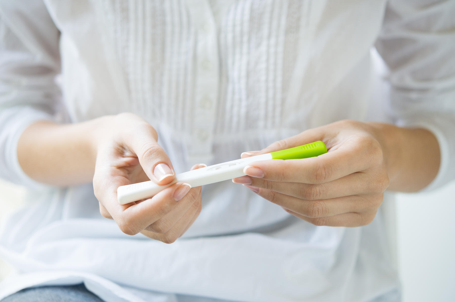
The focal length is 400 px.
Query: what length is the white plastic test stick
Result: 13.8 cm
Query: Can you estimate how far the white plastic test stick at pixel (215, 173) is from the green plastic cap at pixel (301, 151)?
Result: 6.2 cm
